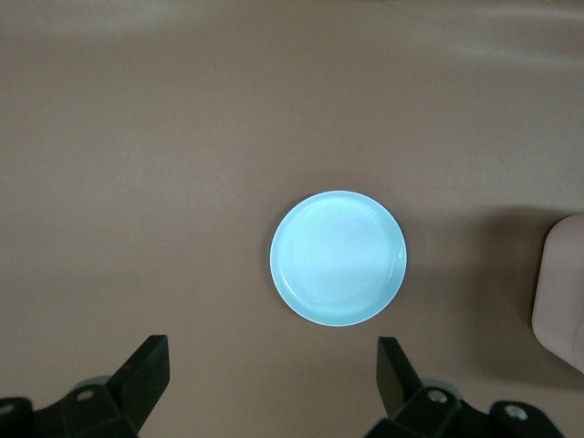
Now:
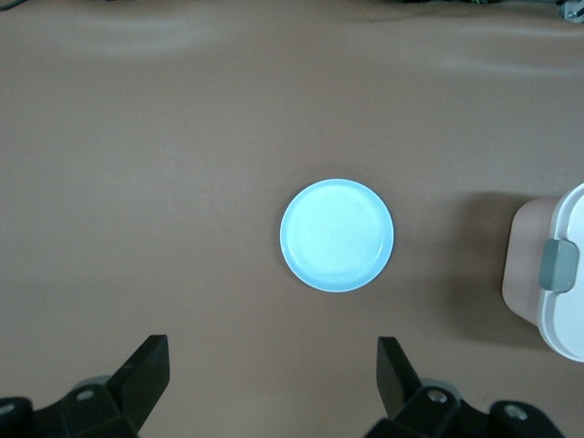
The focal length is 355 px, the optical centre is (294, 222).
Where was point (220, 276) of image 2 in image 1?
[198, 306]
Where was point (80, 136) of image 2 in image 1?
[23, 135]
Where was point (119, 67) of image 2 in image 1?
[71, 50]
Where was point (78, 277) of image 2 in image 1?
[23, 308]
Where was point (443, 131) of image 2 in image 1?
[466, 133]
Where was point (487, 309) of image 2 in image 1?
[513, 343]
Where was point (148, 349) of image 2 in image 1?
on the gripper
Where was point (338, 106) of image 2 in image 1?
[341, 101]
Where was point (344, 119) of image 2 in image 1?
[348, 118]
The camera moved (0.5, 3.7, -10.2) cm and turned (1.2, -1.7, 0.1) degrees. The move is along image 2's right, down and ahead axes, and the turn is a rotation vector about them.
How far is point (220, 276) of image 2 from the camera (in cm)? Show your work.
Match in image 1: (198, 306)
Lens distortion: small
Corrected for the turn = (198, 306) rotated by (-1.2, 1.7, -0.1) degrees = (209, 313)
Shift in y = 313 - 276 = 37 px
Pixels from centre = 313 - 222 = 91 px
Depth = (focal length * move down - pixels from centre * move ahead) / shift = (355 * 3.7 - 91 * (-10.2)) / 37 = (1313.5 - (-928.2)) / 37 = 2241.7 / 37 = 60.6 cm
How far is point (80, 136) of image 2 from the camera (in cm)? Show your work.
Match in image 1: (23, 135)
Lens distortion: small
Corrected for the turn = (23, 135) rotated by (-1.2, 1.7, -0.1) degrees = (40, 145)
Shift in x = 40 - 80 = -40 px
Pixels from centre = 40 - 294 = -254 px
Depth = (focal length * move right - pixels from centre * move ahead) / shift = (355 * 0.5 - (-254) * (-10.2)) / (-40) = (177.5 - 2590.8) / (-40) = -2413.3 / (-40) = 60.3 cm
